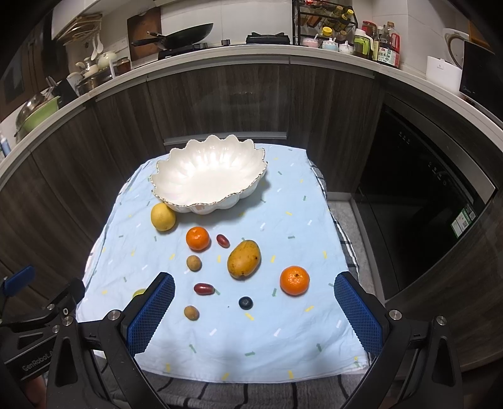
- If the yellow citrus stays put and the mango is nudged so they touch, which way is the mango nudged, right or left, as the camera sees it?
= left
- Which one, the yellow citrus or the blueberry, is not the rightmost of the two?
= the yellow citrus
